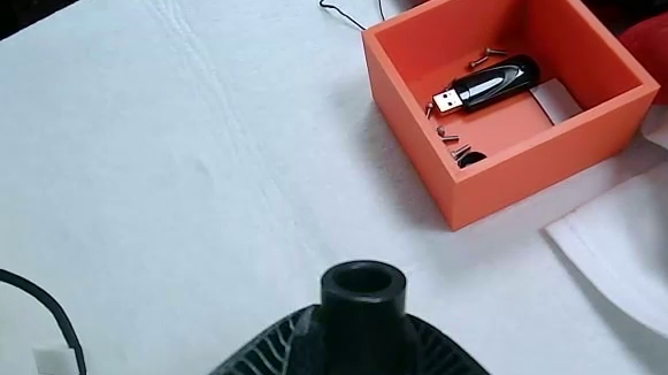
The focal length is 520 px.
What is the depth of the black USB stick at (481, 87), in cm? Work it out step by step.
True span ~ 1.9 cm
Edges: (475, 72), (488, 103)
Span in the image = sqrt((488 - 475)**2 + (103 - 72)**2) = 34 px
Depth = focal length * true span / span in the image = 520 * 1.9 / 34 = 29.1 cm
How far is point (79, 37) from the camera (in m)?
0.356
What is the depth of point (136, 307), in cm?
27.1
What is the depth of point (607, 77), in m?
0.251
